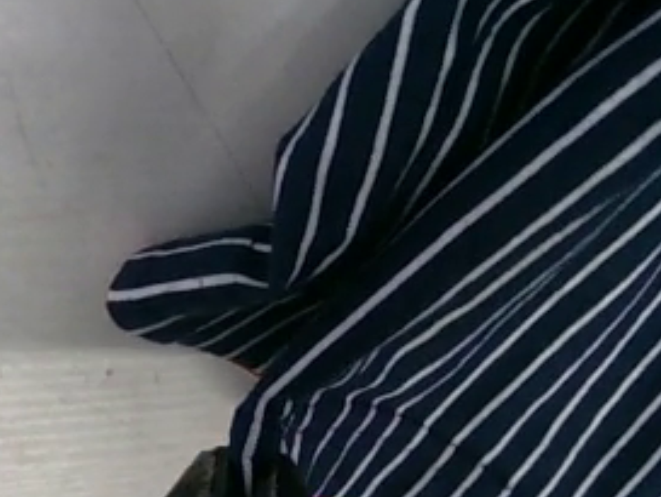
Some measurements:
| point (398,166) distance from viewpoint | 14.3 cm. |
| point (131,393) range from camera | 16.6 cm. |
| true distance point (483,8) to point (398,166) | 2.4 cm. |
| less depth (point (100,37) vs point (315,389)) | Point (100,37). |
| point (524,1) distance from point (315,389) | 6.7 cm. |
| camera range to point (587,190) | 14.3 cm. |
